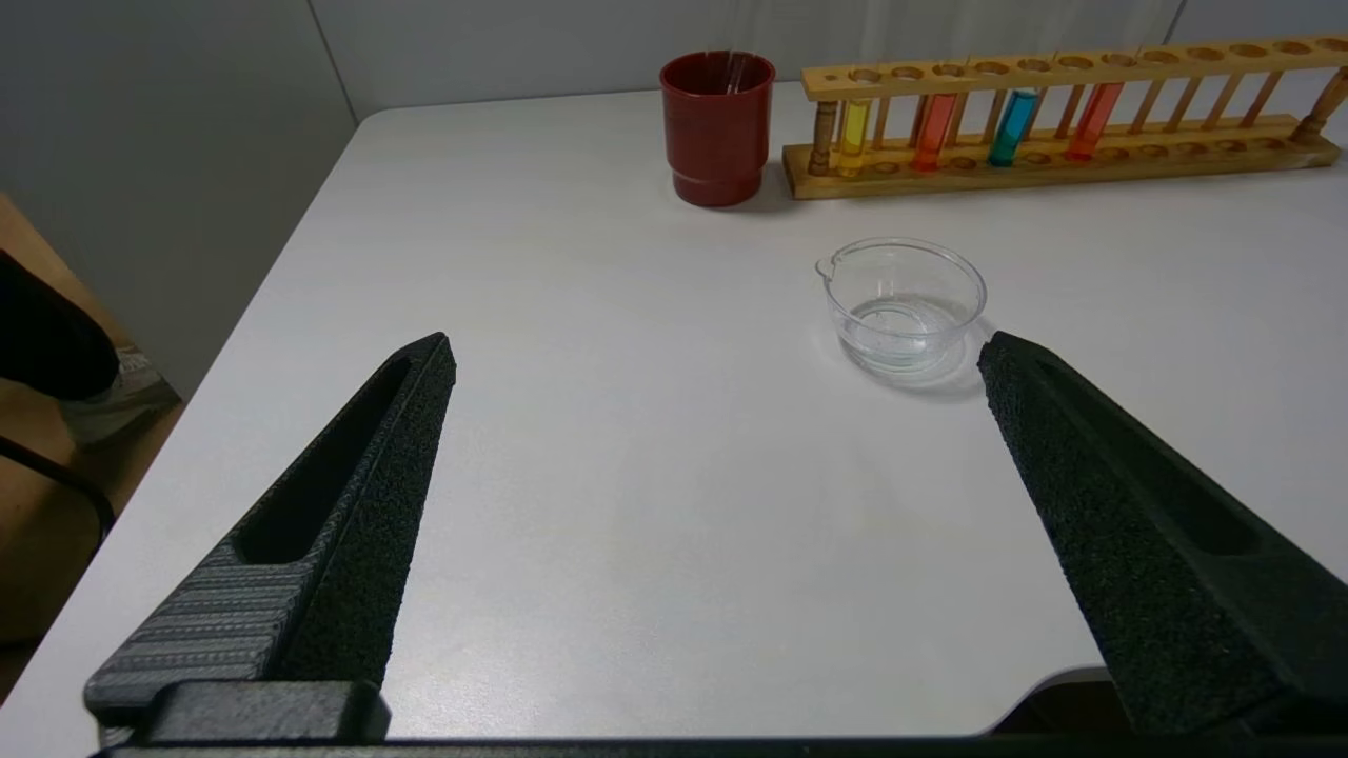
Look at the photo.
Input: Making a two-panel strip of the teal tube and the dark red cup arranged as they are in the photo, which panel goes on the right, the teal tube or the dark red cup?
Output: The teal tube.
Input: Printed on a clear overhead transparency and flipped over, which side of the dark red cup would the teal tube show up on, right or left?
Output: Left.
